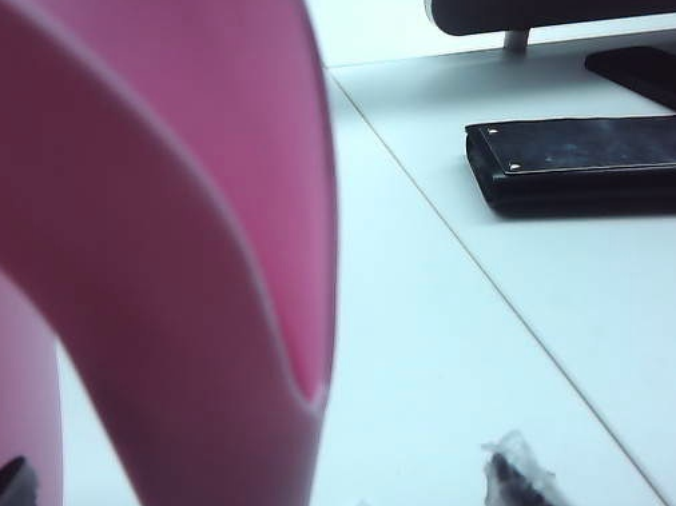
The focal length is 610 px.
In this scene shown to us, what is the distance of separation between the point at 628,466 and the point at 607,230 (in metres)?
0.164

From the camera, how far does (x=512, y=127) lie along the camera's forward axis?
41.1cm

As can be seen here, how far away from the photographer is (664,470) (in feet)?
0.780

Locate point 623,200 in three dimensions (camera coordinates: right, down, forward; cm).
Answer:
(17.4, -3.2, 37.8)

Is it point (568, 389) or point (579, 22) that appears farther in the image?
point (579, 22)

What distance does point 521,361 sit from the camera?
281mm

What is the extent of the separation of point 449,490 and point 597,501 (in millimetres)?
53

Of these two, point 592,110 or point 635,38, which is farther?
point 635,38

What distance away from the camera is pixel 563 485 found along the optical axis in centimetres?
23.2

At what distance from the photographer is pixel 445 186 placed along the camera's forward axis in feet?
1.323

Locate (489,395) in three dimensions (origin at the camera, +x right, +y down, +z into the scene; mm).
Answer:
(64, 61, 265)

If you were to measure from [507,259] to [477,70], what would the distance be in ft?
0.965

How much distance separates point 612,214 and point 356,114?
21.3cm

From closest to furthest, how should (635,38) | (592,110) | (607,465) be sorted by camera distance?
(607,465) < (592,110) < (635,38)

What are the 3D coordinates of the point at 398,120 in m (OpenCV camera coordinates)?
(0.049, -0.106, 0.485)

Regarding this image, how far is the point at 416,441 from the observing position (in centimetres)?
24.6

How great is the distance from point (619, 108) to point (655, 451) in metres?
0.342

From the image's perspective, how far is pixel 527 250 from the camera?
0.348m

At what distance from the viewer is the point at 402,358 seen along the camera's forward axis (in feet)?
0.921

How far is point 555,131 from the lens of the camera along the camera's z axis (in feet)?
1.336

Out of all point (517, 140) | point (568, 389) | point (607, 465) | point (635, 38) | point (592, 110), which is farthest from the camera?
point (635, 38)

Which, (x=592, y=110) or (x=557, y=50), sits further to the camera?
(x=557, y=50)

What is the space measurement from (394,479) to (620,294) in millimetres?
163
